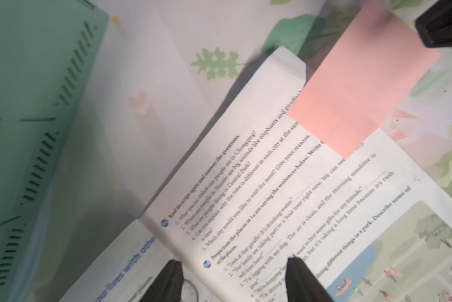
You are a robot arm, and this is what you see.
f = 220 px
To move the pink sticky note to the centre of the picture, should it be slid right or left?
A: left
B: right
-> A
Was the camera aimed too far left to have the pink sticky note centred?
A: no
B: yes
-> B
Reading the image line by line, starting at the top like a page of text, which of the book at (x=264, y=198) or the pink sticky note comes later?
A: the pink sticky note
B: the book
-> B
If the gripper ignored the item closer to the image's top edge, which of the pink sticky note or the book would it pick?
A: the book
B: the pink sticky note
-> A
